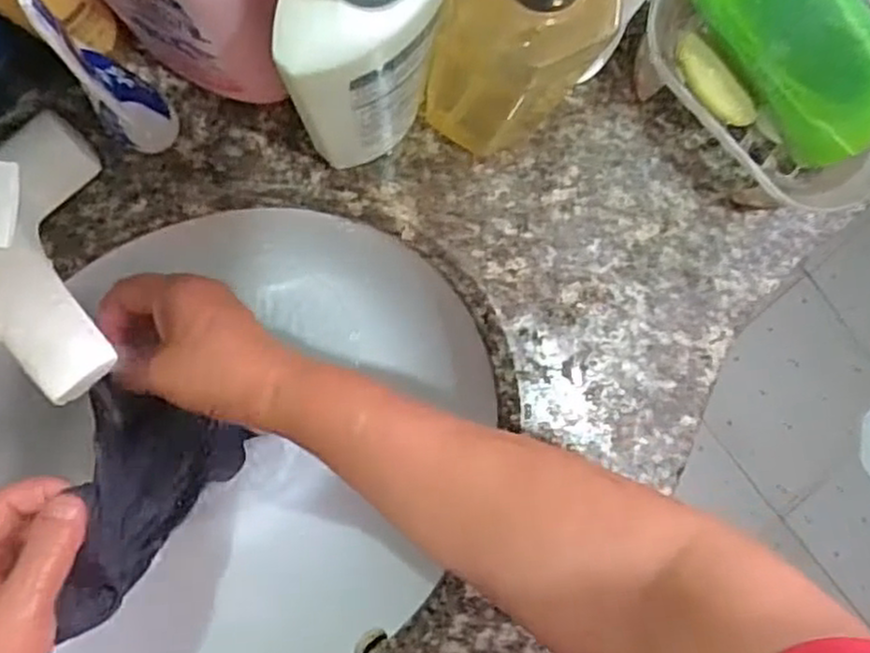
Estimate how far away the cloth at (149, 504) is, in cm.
44.6
